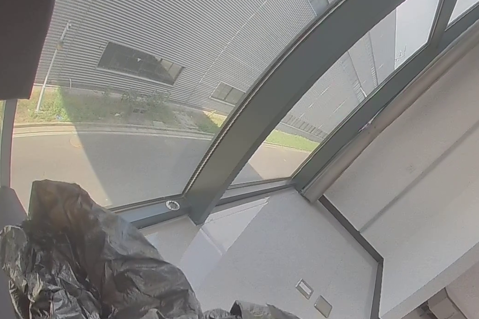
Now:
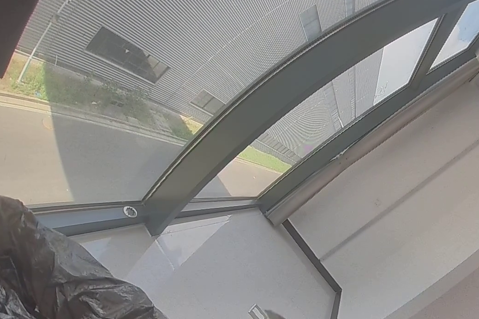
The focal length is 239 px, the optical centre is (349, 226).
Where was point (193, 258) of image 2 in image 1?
[238, 241]
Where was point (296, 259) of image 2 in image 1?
[336, 233]
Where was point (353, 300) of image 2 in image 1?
[395, 269]
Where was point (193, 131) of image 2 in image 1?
[218, 123]
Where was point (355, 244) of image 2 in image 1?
[393, 213]
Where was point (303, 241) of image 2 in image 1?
[341, 215]
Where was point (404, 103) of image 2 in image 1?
[426, 64]
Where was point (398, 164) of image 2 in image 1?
[427, 127]
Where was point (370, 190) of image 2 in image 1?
[402, 156]
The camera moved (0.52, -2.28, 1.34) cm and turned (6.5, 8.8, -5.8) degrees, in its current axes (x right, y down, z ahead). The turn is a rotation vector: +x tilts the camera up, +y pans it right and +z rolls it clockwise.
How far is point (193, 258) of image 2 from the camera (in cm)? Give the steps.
In image 1: (238, 241)
Lens distortion: too large to triangulate
Depth by eye: about 116.0 cm
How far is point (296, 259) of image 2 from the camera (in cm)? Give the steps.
In image 1: (336, 233)
Lens distortion: small
With the camera's turn undone = (336, 233) rotated by (-6.5, -8.8, 5.8) degrees = (296, 257)
Parallax in y = 257 - 259 = -2 px, too small to triangulate
Depth by eye: about 245.3 cm
